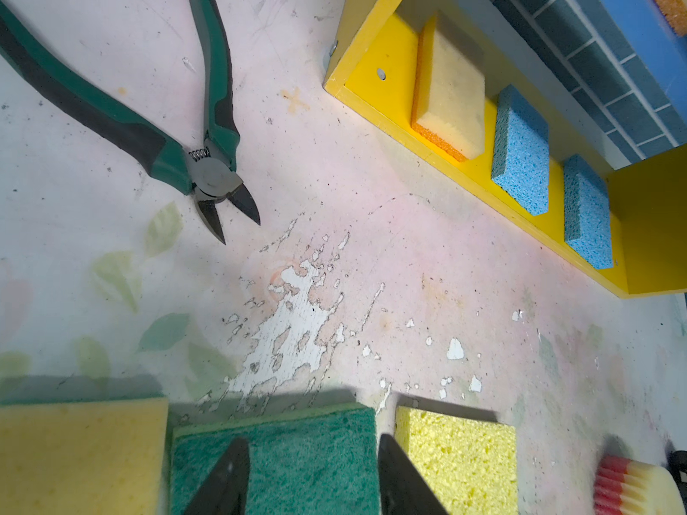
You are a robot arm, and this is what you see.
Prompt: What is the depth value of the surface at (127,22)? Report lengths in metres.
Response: 0.169 m

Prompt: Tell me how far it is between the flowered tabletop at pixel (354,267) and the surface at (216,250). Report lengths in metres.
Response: 0.100 m

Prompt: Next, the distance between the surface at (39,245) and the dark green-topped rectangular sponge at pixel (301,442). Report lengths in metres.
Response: 0.159 m

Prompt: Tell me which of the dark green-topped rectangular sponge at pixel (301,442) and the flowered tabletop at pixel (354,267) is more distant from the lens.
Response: the flowered tabletop

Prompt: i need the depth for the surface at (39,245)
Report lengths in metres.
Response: 0.121 m

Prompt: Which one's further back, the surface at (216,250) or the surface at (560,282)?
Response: the surface at (560,282)

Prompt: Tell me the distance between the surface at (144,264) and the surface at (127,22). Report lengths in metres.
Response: 0.138 m

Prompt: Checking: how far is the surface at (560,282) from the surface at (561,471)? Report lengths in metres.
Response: 0.193 m

